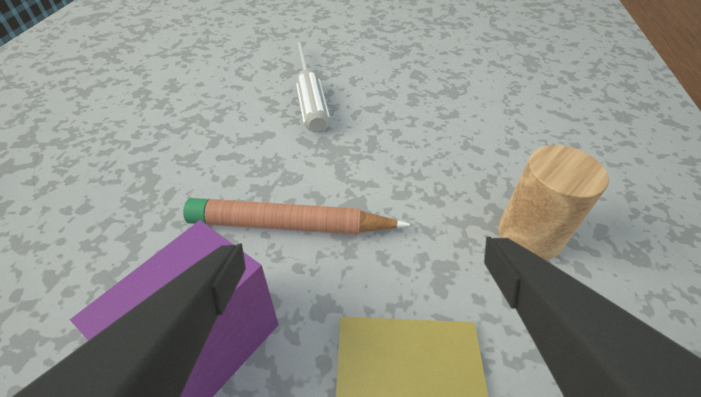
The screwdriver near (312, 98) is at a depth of 13.1 in.
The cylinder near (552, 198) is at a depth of 8.4 in.
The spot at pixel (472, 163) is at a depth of 12.3 in.
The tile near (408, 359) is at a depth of 8.1 in.
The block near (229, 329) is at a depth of 7.0 in.
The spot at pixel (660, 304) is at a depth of 9.2 in.
